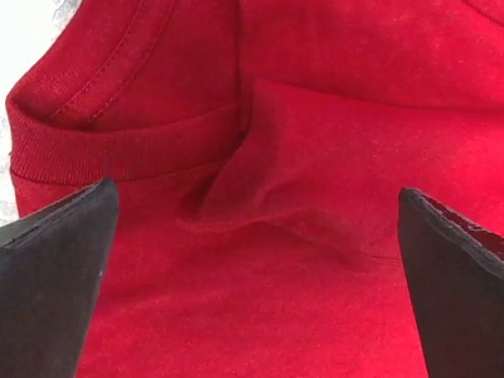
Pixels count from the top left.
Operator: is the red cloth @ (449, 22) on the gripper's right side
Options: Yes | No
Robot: Yes
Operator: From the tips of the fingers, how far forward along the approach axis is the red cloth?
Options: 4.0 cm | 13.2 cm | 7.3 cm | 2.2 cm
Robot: 7.3 cm
